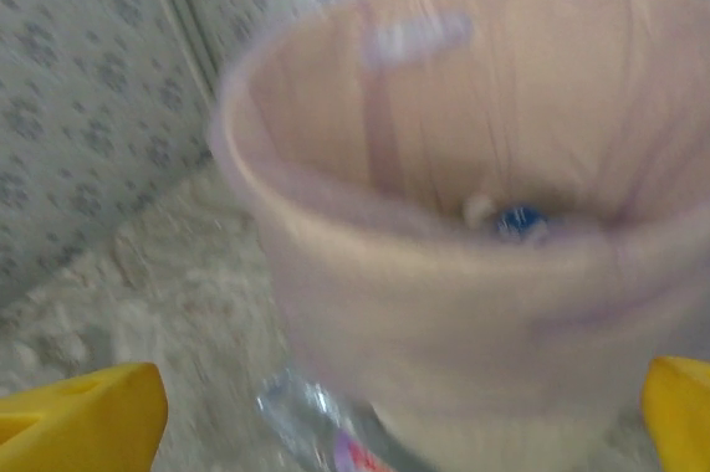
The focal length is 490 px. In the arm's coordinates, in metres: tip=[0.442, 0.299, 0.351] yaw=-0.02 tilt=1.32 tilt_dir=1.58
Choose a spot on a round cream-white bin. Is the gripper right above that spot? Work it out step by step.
Round cream-white bin: at (619, 99)
Where the gripper would land: below the picture
Error right in the picture: about 0.142 m
Error up in the picture: about 0.251 m
Picture right, in the arm's axes = (cos(yaw), sin(yaw)) = (cos(-0.02), sin(-0.02)) = (1.000, -0.020)
Picture up, in the arm's axes = (-sin(yaw), cos(yaw)) = (0.020, 1.000)
Move = error right * picture right + error up * picture up = 0.142 * (1.000, -0.020) + 0.251 * (0.020, 1.000) = (0.147, 0.248) m
Goal = tip + move = (0.442, 0.299) + (0.147, 0.248) = (0.589, 0.547) m
Distance to move = sqrt(0.147^2 + 0.248^2) = 0.288 m
Lined up (within 0.02 m)? 0.288 >= 0.02, so no
